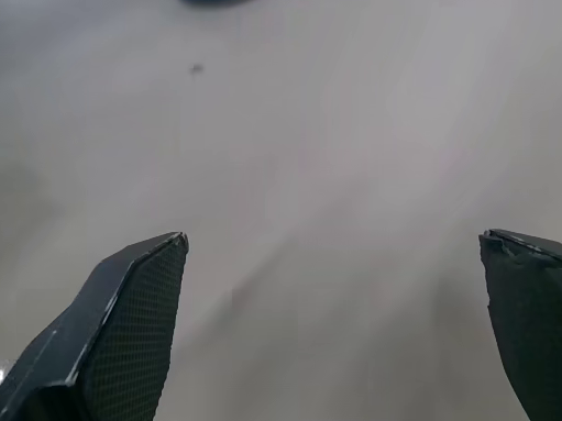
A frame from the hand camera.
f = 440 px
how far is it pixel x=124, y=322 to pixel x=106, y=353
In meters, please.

0.006 meters

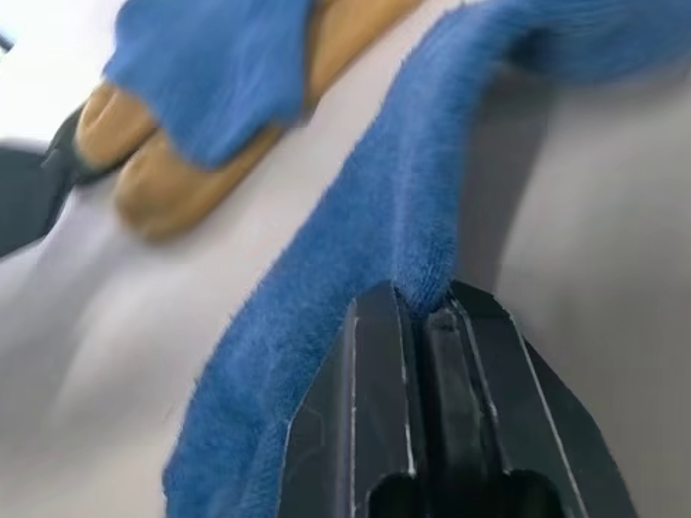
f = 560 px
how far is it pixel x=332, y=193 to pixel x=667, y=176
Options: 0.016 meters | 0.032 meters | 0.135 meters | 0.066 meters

0.066 meters

